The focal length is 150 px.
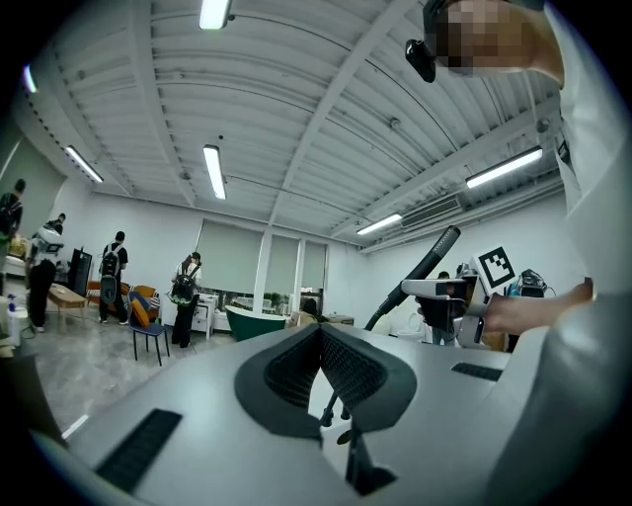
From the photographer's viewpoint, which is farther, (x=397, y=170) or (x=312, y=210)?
(x=312, y=210)

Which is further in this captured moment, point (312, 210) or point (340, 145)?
point (312, 210)

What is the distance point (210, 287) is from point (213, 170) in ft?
8.107

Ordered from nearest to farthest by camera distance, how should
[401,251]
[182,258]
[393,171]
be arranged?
[393,171]
[182,258]
[401,251]

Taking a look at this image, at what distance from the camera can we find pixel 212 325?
2.550 metres

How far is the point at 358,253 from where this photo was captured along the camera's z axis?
4.584 metres

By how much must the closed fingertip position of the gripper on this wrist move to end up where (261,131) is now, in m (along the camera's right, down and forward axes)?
(-0.655, -1.438, 1.267)

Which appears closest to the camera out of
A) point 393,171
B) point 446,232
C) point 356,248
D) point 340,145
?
point 446,232

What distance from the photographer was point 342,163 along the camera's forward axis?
72.64 inches

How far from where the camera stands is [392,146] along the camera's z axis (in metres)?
1.443

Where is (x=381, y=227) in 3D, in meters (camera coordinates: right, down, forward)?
(1.640, -0.626, 3.612)

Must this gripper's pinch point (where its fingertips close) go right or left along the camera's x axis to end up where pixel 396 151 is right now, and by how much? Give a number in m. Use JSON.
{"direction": "right", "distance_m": 0.962}

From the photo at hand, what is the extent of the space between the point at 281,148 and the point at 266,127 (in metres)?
0.337

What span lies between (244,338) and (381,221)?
3381mm

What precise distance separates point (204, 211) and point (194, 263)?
5.603 feet

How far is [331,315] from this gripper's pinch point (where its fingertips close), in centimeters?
370.0

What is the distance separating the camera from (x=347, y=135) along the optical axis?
4.621ft

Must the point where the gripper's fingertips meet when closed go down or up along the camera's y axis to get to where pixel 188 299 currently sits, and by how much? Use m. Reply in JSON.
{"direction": "down", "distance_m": 0.607}

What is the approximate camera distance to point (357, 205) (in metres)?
2.825

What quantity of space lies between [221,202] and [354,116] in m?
3.041

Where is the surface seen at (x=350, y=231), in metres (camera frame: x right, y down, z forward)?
(0.896, -0.566, 4.028)

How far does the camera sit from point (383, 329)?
3154 millimetres

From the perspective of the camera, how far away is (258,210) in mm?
3240

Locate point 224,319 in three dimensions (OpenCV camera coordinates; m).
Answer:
(-1.967, 1.432, 2.700)

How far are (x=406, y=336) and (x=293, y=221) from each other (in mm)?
3510

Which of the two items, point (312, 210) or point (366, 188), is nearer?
point (366, 188)

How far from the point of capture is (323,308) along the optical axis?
3761mm
